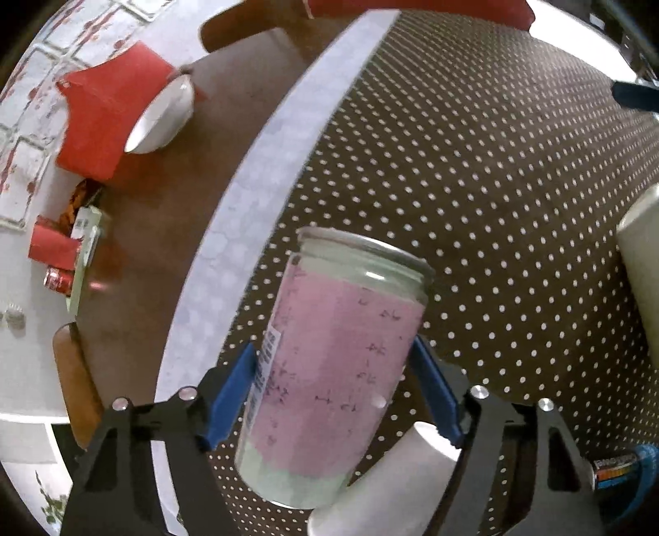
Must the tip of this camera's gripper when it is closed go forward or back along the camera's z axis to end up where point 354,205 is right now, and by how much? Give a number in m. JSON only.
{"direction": "forward", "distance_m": 0.042}

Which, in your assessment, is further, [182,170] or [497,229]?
[182,170]

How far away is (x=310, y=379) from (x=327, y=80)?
0.28 m

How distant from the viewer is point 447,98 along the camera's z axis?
6.35 inches

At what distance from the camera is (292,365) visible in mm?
91

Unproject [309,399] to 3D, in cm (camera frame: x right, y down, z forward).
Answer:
(-0.8, 4.6, 8.7)

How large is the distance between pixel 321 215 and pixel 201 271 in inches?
5.02

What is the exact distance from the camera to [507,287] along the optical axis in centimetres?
12.7

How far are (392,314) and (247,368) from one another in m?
0.06

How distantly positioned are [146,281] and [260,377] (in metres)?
0.26

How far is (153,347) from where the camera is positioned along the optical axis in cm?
23.4

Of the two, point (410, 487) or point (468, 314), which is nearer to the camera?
point (410, 487)

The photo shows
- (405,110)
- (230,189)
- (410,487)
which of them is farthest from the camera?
(230,189)

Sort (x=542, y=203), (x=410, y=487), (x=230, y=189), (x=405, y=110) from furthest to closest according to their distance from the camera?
1. (x=230, y=189)
2. (x=405, y=110)
3. (x=542, y=203)
4. (x=410, y=487)

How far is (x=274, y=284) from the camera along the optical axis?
18.4cm

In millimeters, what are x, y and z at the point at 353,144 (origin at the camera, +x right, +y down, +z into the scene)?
(18, -106, 184)

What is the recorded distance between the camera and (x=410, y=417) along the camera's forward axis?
133mm

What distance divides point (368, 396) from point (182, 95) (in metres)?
0.46

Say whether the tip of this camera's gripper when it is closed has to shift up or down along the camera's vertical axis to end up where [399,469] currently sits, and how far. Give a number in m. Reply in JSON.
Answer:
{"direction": "down", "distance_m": 0.052}

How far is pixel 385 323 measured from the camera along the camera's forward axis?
0.09 meters

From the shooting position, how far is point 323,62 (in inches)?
8.84

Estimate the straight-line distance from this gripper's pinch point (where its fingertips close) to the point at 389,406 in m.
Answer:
0.06

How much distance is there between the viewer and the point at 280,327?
98mm

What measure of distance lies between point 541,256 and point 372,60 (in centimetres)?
25.2

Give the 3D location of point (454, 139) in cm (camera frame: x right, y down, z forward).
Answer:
(9.3, -10.3, 15.4)

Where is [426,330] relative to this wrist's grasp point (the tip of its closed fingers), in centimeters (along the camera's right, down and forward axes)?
(5.7, -0.2, 1.0)

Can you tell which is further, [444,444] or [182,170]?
[182,170]
